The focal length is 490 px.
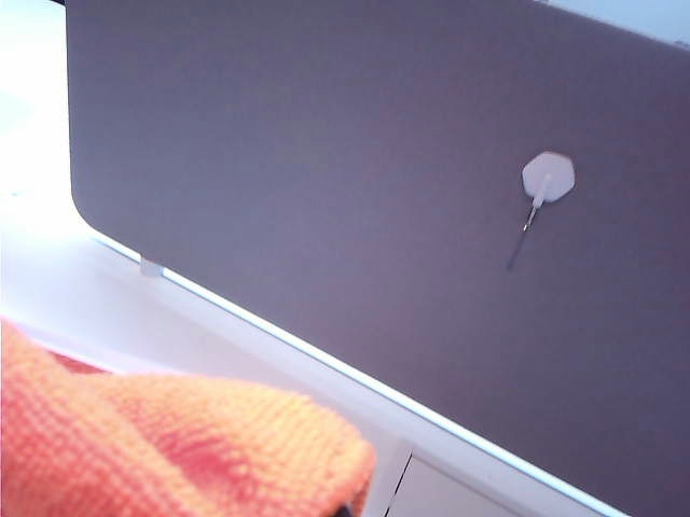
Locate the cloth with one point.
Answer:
[161, 452]

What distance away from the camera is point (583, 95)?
0.286 metres

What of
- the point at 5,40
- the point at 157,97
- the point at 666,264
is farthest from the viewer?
the point at 5,40

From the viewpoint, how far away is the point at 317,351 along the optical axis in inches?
18.59

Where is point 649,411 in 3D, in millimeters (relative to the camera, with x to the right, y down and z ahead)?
(211, 110, 348)

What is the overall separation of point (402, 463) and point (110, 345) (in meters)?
0.268

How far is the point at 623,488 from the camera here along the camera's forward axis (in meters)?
0.383

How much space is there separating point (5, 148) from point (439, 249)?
59.5 centimetres

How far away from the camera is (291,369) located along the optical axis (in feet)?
1.499

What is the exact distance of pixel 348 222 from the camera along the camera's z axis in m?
0.383

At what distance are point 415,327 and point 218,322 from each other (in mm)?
201

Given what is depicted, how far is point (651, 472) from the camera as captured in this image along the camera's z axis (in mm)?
367

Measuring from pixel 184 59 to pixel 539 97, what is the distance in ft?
0.865

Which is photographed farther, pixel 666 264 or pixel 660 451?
pixel 660 451

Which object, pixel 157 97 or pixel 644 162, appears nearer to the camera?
pixel 644 162

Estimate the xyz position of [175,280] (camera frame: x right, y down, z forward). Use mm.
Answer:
(-184, 25, 513)

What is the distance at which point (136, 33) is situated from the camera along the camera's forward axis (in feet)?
1.283

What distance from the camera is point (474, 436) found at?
43.5 cm

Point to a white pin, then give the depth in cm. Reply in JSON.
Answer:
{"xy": [547, 176], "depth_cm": 31.0}
